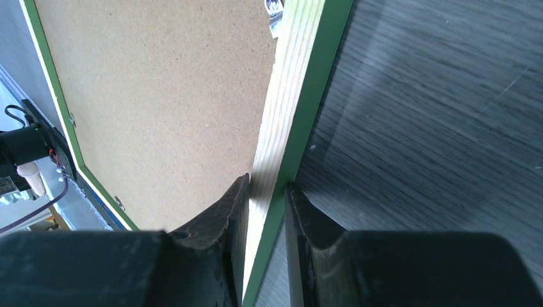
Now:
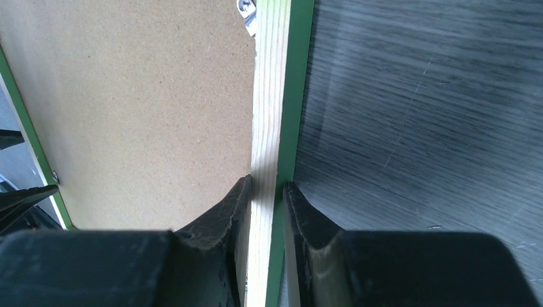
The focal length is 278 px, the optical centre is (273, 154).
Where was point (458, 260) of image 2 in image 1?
on the gripper
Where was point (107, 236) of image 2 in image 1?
on the gripper
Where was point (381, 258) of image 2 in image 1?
on the gripper
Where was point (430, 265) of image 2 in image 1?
on the gripper
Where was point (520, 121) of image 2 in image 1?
out of view
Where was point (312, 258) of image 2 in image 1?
on the gripper
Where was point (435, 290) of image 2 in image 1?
on the gripper
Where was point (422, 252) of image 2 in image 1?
on the gripper
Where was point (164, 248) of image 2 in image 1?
on the gripper
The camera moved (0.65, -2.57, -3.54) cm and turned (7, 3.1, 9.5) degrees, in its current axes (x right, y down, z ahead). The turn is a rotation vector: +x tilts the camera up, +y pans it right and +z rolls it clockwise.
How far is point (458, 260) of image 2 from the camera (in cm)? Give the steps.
In image 1: it moves with the camera, so can't triangulate
Estimated depth ~ 3.2 cm
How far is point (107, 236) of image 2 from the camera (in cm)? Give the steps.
In image 1: it moves with the camera, so can't triangulate
Estimated depth ~ 3.4 cm
